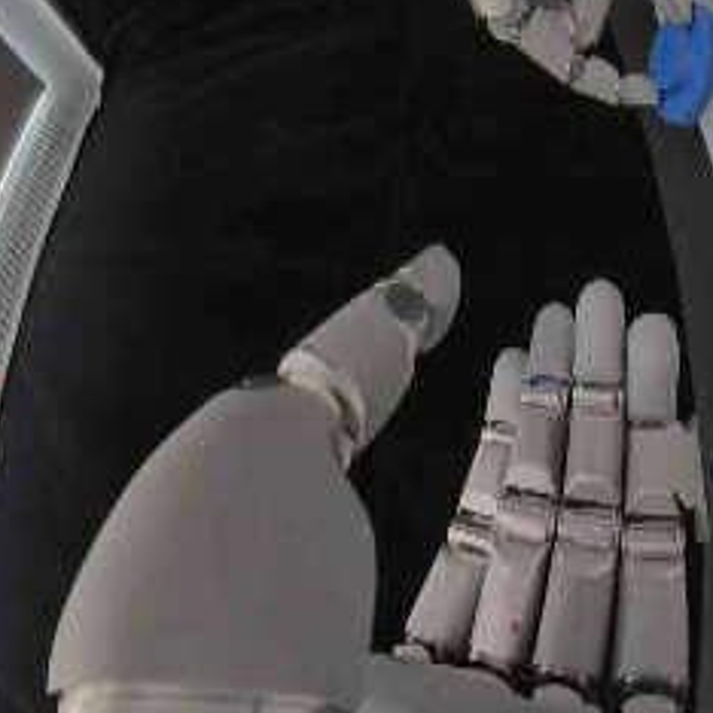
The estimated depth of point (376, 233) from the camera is 74.5 cm.
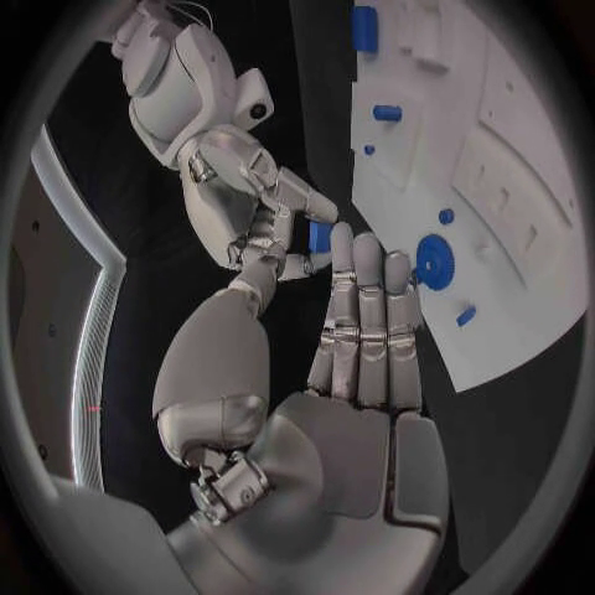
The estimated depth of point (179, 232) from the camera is 105.0 cm.
